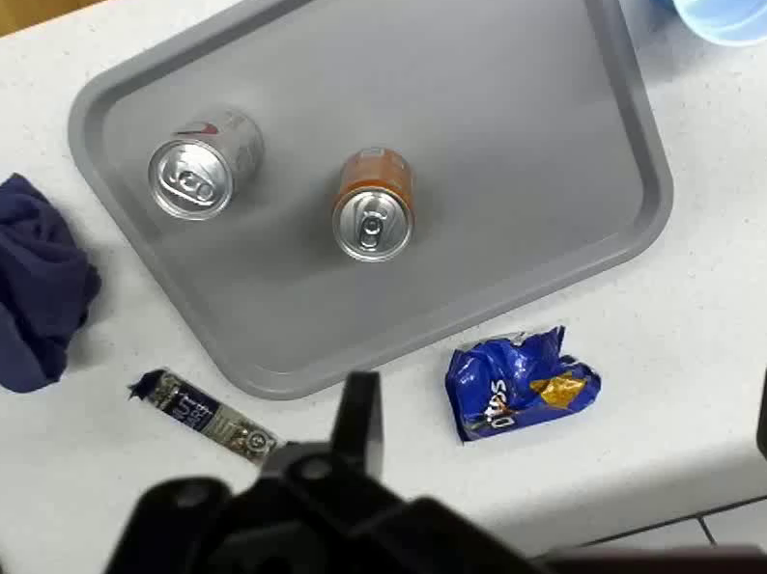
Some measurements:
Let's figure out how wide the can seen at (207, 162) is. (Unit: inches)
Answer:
It's about 2.0 inches across.
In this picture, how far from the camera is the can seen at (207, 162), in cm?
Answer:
The depth is 45.0 centimetres.
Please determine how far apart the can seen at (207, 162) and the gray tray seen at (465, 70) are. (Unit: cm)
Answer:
Close to 20.6 centimetres.
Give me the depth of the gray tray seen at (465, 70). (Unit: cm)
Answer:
Depth: 53.3 centimetres.
